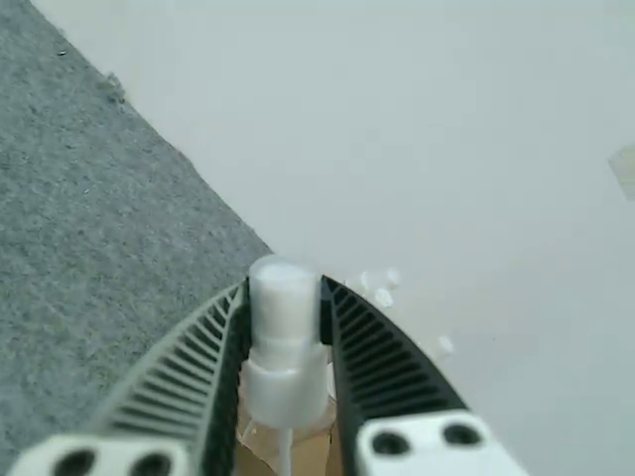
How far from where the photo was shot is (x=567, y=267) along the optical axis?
1.851 ft

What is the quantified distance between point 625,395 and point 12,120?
784mm

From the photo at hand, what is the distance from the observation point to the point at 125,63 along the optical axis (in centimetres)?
58.1

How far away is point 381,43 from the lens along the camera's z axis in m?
0.52

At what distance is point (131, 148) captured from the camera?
1.666 ft

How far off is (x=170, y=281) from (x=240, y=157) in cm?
23.2

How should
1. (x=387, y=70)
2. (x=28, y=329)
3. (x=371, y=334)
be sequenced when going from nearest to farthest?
(x=371, y=334), (x=28, y=329), (x=387, y=70)

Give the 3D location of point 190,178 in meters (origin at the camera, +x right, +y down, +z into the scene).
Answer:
(-0.159, -0.079, 0.561)

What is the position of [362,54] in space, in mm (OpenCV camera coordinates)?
(52, -219, 522)

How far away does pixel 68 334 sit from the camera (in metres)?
0.30

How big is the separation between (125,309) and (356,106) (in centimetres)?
35.0

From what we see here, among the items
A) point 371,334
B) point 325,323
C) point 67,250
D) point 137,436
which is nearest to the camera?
point 137,436

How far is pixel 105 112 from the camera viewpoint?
513 millimetres

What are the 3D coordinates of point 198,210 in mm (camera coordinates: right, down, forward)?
(-141, -37, 531)

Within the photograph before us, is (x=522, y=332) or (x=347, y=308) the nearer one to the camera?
(x=347, y=308)

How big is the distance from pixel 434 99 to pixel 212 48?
0.28 m

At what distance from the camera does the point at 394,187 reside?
1.870 feet

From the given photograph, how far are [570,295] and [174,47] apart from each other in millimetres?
591

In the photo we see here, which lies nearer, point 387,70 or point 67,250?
point 67,250

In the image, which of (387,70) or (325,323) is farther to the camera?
(387,70)

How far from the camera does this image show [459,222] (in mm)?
570

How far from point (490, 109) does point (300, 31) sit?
0.785ft

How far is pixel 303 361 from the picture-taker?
13.1 centimetres
